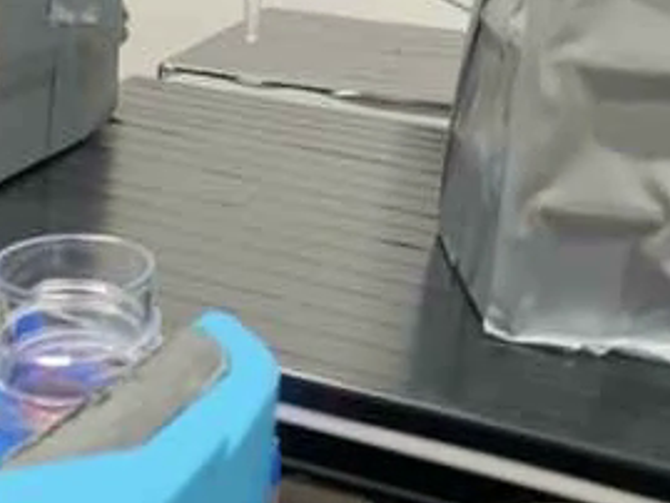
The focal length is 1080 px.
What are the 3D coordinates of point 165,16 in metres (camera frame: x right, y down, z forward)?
(-0.191, -0.268, 1.212)

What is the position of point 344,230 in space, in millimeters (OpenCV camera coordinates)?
(3, -7, 350)

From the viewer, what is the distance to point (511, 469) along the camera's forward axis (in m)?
0.24

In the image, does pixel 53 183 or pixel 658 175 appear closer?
pixel 658 175

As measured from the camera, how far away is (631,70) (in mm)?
266

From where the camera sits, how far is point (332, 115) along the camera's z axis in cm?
47.5

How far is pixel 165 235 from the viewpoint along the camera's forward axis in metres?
0.33

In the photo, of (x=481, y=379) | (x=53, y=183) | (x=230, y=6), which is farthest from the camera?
(x=230, y=6)

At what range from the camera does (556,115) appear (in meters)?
0.27

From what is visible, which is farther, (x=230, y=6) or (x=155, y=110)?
(x=230, y=6)

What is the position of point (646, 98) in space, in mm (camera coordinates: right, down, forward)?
(72, -36, 269)

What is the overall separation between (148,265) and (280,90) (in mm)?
334

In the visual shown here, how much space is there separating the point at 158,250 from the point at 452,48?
39.7 cm

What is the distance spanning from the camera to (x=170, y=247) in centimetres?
31.9

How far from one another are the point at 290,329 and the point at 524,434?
64 millimetres

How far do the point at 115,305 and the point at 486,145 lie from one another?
0.13 metres

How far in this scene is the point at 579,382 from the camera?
27.1cm

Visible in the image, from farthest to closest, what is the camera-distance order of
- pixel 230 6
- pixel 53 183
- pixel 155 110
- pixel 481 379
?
pixel 230 6 → pixel 155 110 → pixel 53 183 → pixel 481 379

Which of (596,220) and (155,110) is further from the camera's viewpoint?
(155,110)

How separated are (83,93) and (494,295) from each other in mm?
180

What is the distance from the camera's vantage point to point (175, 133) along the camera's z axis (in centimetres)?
42.8

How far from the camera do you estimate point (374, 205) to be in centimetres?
37.6

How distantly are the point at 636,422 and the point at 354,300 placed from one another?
0.08m
